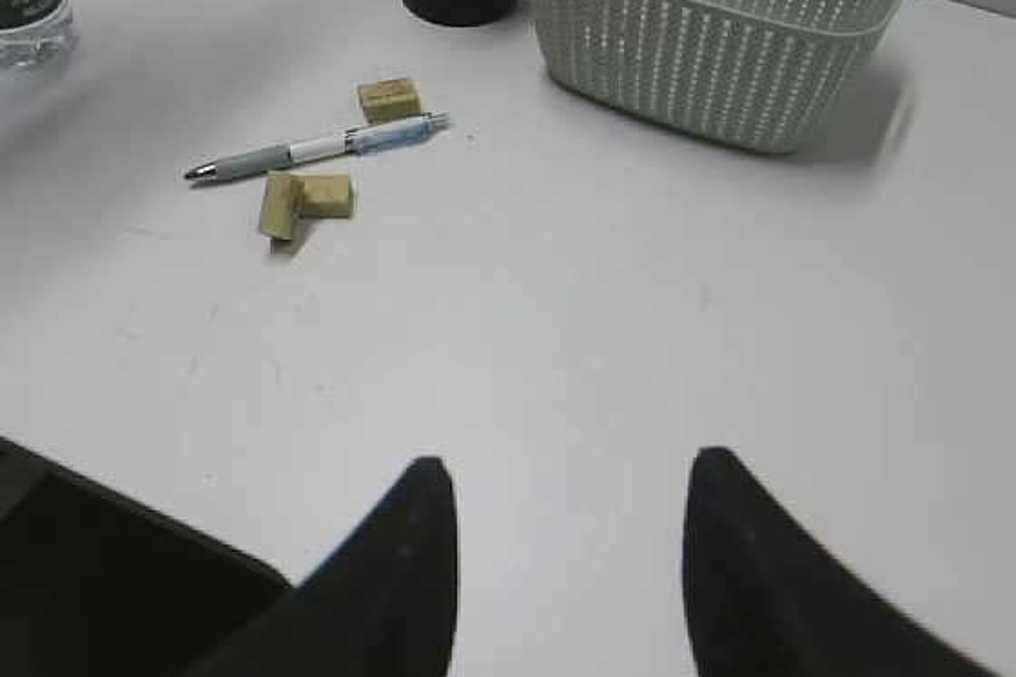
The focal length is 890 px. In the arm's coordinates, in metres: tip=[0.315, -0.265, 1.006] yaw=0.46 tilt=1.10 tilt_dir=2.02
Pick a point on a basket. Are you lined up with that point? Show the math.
Basket: at (726, 28)
Going straight down, the gripper lands: below the picture
Offset right in the picture ≈ 0.087 m
Offset up in the picture ≈ 0.349 m
Picture right, in the arm's axes = (cos(yaw), sin(yaw)) = (cos(0.46), sin(0.46)) = (0.896, 0.444)
Picture up, in the arm's axes = (-sin(yaw), cos(yaw)) = (-0.444, 0.896)
Move = offset right · picture right + offset up · picture up = 0.087 · (0.896, 0.444) + 0.349 · (-0.444, 0.896) = (-0.077, 0.351) m
Goal = tip + move = (0.315, -0.265) + (-0.077, 0.351) = (0.238, 0.086) m
Distance to move = √((-0.077)² + 0.351²) = 0.359 m
Lined up (within 0.02 m)? 0.359 ≥ 0.02, so no
